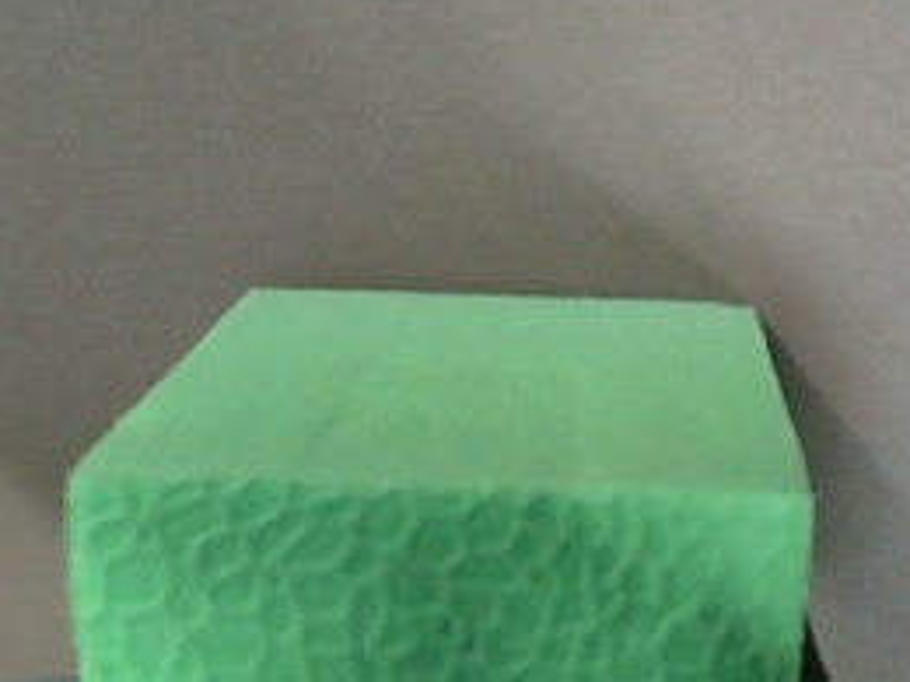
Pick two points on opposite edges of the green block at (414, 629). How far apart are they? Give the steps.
Real size ≈ 5.7 cm
Edge pixels: (78, 629), (803, 629)
Apparent size = 803 - 78 = 725 px
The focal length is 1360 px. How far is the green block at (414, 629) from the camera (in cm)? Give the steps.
Distance from the camera = focal length · real size / apparent size = 1360 · 5.7 / 725 = 10.7 cm
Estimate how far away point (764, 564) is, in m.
0.105
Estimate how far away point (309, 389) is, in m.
0.126
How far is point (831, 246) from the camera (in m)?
0.160
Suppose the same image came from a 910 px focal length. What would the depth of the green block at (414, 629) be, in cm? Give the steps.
Distance from the camera = focal length · real size / apparent size = 910 · 5.7 / 725 = 7.2 cm
